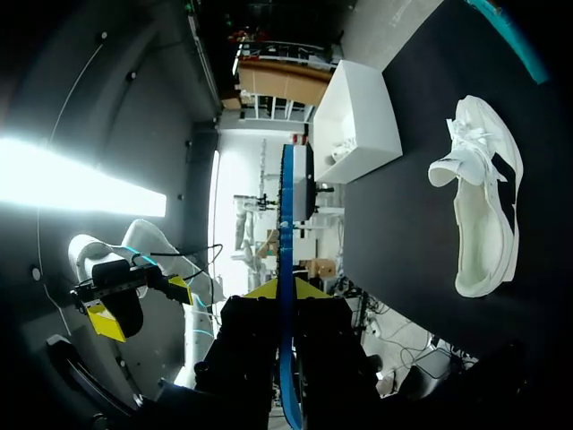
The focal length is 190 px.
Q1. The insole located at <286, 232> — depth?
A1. That's 0.096 meters.

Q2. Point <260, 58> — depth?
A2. That's 2.406 meters.

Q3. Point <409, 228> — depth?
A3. That's 0.384 meters.

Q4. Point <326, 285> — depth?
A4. That's 2.194 meters.

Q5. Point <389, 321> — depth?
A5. That's 1.317 meters.

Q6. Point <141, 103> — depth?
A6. That's 2.019 meters.

